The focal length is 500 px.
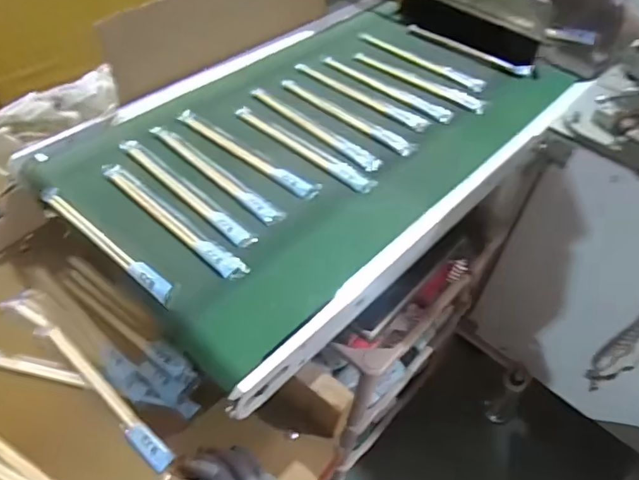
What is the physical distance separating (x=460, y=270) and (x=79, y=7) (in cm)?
91.1

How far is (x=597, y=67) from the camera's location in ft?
2.595

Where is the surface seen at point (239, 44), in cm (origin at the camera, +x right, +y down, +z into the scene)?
(-13.4, -32.6, 82.8)

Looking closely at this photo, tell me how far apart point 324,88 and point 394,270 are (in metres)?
0.303

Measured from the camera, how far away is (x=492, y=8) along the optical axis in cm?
79.8

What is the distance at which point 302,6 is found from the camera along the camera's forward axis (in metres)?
0.836

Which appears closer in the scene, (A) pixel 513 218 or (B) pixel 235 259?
(B) pixel 235 259

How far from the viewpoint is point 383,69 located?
2.506ft

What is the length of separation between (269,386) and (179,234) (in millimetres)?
181

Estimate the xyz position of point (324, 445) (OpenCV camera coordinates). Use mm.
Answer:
(5, 207, 510)

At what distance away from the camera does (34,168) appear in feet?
1.971

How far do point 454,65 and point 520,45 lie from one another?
4.78 inches

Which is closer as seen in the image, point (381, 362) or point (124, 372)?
point (124, 372)

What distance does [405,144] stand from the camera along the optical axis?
639 millimetres

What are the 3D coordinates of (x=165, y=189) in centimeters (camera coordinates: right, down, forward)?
(-17.3, -5.7, 55.9)

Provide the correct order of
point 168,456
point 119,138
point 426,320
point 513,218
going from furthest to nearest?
point 513,218 > point 426,320 > point 119,138 > point 168,456

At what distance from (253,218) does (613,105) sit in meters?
0.493

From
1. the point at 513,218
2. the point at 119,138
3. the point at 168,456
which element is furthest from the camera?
the point at 513,218

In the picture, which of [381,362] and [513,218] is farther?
[513,218]

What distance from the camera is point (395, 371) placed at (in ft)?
2.580

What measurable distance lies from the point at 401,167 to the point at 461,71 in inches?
9.30

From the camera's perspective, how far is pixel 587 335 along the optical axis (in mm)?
839

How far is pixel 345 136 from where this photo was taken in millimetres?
640
